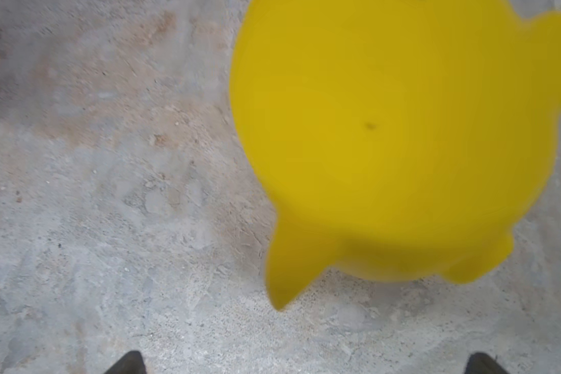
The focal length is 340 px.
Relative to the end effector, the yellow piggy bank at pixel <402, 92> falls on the right.
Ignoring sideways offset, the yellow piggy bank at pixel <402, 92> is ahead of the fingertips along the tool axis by 2.5 centimeters.
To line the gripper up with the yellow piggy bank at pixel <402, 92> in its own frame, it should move 2.5 centimeters to the right and 6.5 centimeters up.
